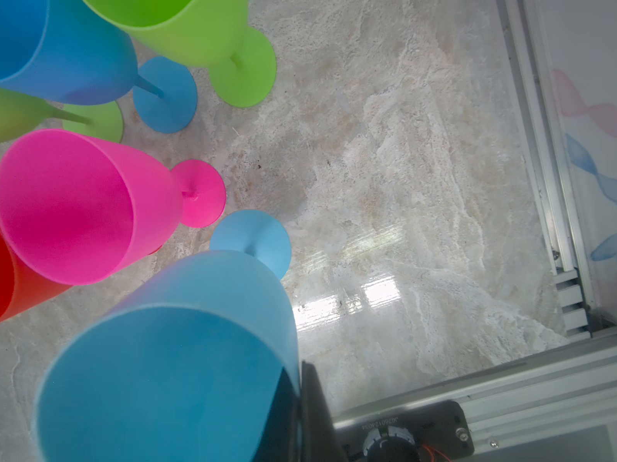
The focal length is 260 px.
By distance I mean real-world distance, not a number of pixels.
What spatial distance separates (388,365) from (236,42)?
354 mm

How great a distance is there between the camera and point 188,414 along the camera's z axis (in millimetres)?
114

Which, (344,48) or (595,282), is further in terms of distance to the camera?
(595,282)

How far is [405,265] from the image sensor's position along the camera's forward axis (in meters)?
0.31

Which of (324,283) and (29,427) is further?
(29,427)

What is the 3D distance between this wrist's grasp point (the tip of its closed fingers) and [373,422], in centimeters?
31.8

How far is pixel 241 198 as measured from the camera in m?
0.30

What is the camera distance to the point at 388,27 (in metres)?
0.27

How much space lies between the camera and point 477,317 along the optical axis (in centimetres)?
31.5

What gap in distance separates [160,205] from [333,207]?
183 mm

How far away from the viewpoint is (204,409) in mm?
118

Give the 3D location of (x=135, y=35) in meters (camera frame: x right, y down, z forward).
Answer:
(-0.088, -0.094, 0.128)

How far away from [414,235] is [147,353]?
274 millimetres

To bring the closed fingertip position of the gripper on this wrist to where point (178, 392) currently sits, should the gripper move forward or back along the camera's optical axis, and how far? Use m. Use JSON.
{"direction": "forward", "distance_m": 0.022}

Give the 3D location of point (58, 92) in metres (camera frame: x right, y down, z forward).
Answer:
(-0.155, -0.081, 0.153)

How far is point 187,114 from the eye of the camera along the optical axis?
28.6 centimetres

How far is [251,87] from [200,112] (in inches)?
2.51

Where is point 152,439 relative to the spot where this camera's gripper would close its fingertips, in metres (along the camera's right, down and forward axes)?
(-0.057, 0.027, 0.006)

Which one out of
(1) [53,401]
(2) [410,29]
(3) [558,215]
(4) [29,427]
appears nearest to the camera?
(1) [53,401]

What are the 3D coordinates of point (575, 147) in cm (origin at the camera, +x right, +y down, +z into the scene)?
(30.5, -9.0, 31.1)

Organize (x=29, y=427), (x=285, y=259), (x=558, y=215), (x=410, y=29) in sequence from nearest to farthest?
(x=285, y=259) → (x=410, y=29) → (x=558, y=215) → (x=29, y=427)

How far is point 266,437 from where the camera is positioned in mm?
60

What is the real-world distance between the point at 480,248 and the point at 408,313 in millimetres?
107

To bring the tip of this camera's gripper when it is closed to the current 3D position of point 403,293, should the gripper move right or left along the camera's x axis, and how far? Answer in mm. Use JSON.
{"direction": "right", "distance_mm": 117}

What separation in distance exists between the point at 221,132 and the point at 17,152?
0.18 metres

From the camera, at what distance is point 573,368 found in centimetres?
31.9
